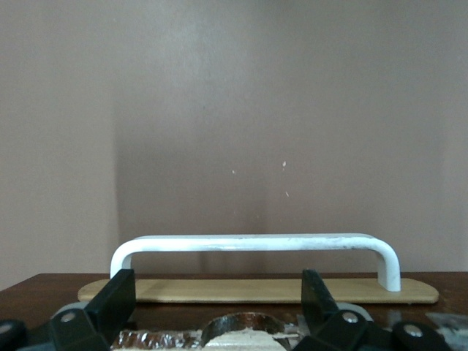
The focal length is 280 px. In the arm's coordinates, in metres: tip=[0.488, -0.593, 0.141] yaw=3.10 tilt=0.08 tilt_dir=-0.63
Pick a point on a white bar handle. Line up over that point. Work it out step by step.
White bar handle: pixel (238, 241)
Going straight down, the gripper lands at: (220, 279)
Offset right in the image ~ 0.011 m
Offset up in the image ~ 0.020 m
Image right, in the arm's axes = (cos(yaw), sin(yaw)) = (cos(3.10), sin(3.10)) = (-0.999, 0.042)
Image up, in the arm's axes = (-sin(yaw), cos(yaw)) = (-0.042, -0.999)
Move = offset right * image right + offset up * image up = 0.011 * (-0.999, 0.042) + 0.020 * (-0.042, -0.999) = (-0.012, -0.020) m
Goal = tip + move = (0.488, -0.593) + (-0.012, -0.020) = (0.476, -0.613) m
Length of the move = sqrt((-0.012)**2 + (-0.020)**2) = 0.023 m
Lined up to begin with (within 0.02 m)? 0.023 >= 0.02, so no
